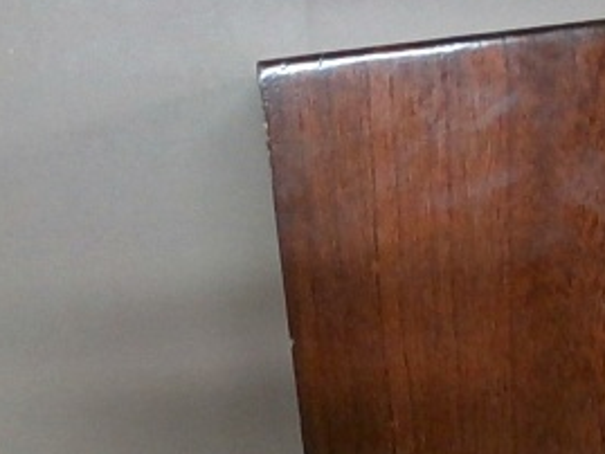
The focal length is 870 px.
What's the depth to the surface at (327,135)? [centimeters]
34.1 centimeters
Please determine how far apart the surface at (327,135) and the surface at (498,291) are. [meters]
0.092 meters
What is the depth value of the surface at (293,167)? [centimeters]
34.2 centimeters
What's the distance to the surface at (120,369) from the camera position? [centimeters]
56.3 centimeters
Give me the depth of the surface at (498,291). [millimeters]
354 millimeters
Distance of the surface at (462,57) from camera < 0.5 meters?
yes
